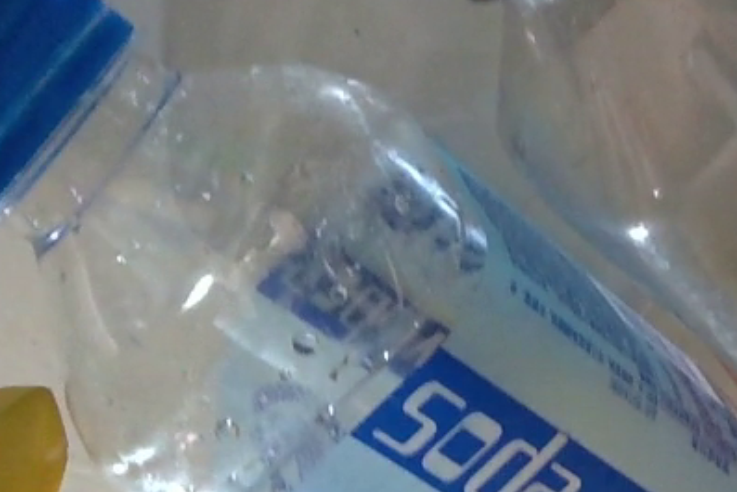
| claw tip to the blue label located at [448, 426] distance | 0.3 in |
